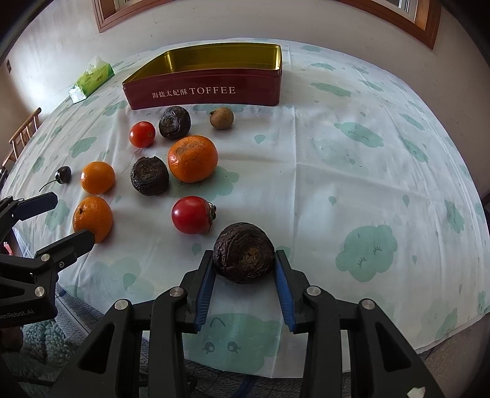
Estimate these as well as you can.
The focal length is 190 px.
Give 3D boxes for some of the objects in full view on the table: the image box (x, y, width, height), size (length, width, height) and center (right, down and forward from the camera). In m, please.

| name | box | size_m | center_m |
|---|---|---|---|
| red tomato | [172, 196, 44, 38] | [0.029, 0.022, 0.023] | [-0.035, 0.014, 0.130] |
| orange citrus fruit | [168, 136, 50, 47] | [0.037, 0.035, 0.030] | [-0.042, -0.029, 0.151] |

